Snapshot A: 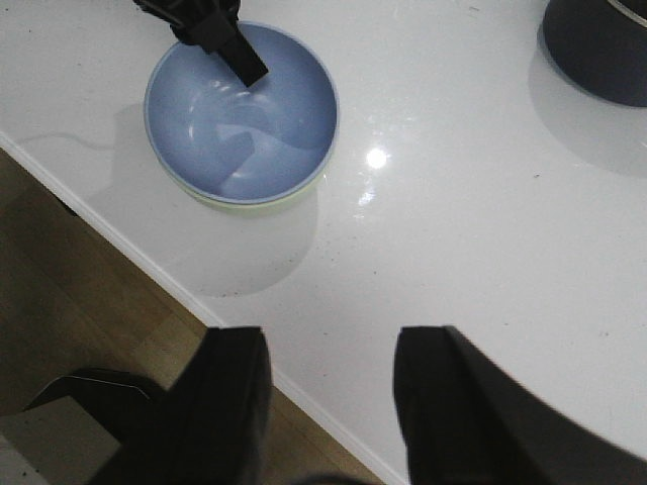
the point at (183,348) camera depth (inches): 43.2
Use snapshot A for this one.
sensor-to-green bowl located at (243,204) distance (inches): 13.3
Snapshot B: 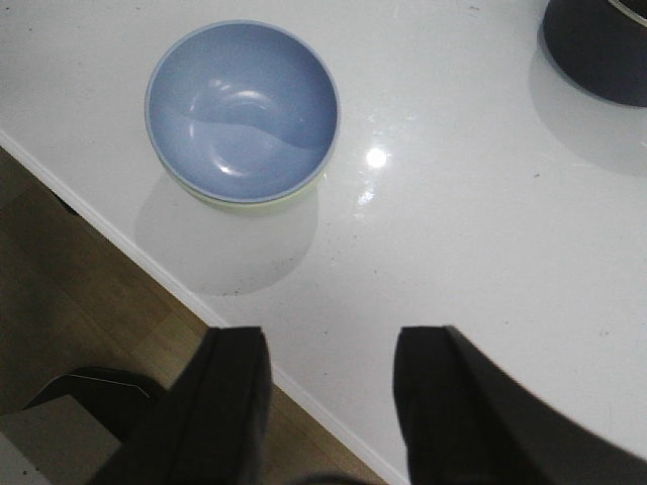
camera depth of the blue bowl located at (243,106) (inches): 15.8
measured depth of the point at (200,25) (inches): 18.5
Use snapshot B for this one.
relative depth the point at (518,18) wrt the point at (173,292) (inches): 5.0
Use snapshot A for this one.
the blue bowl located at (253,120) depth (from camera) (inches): 15.8
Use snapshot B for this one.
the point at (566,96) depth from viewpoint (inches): 18.3
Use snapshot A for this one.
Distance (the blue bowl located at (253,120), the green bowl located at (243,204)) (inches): 3.8
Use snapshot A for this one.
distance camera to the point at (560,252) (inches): 15.7
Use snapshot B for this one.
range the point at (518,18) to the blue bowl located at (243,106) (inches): 11.7
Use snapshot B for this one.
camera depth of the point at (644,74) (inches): 16.5
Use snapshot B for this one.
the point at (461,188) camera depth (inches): 16.4
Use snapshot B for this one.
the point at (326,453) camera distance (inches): 40.2
